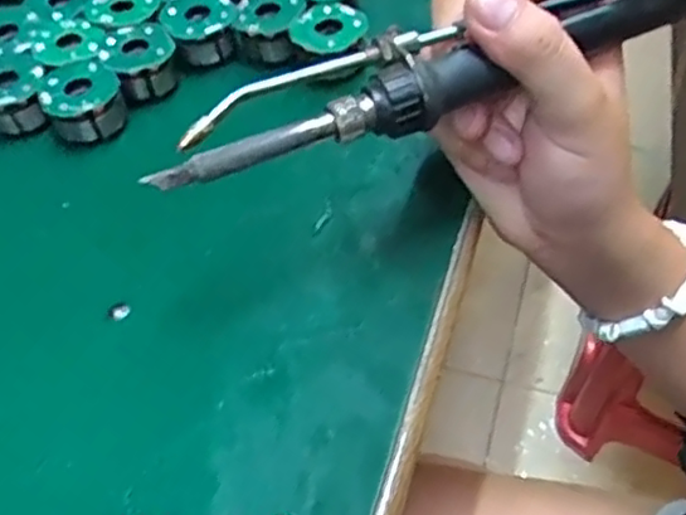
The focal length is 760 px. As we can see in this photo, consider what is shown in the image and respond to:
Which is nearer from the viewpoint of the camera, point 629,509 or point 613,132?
point 613,132

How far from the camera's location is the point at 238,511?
226mm

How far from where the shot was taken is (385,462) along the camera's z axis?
0.229 m

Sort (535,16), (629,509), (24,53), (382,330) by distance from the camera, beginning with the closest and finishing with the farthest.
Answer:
(535,16), (382,330), (24,53), (629,509)

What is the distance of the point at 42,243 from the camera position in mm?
304

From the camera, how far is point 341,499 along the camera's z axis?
0.222 m

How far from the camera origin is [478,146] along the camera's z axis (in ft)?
0.839

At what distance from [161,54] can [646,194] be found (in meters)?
1.053

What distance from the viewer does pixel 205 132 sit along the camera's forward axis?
21.8cm

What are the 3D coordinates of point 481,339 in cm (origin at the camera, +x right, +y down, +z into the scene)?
(19.6, 11.6, 106.8)

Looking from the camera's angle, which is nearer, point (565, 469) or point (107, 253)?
point (107, 253)

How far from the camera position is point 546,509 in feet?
1.506

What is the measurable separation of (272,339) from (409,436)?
0.057 meters

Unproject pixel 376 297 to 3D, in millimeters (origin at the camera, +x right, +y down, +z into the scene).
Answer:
(12, 14, 267)

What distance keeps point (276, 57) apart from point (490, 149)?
0.129 meters

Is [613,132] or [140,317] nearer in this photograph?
[613,132]

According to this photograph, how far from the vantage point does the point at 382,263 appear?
275 millimetres

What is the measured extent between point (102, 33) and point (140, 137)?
0.171 ft

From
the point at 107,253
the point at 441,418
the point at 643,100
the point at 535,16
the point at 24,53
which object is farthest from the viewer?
the point at 441,418

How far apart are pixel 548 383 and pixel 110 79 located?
88.3 cm

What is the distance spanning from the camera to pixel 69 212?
1.011 ft

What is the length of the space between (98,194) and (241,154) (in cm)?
11.4

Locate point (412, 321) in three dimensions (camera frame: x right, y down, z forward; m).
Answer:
(0.024, 0.022, 0.261)
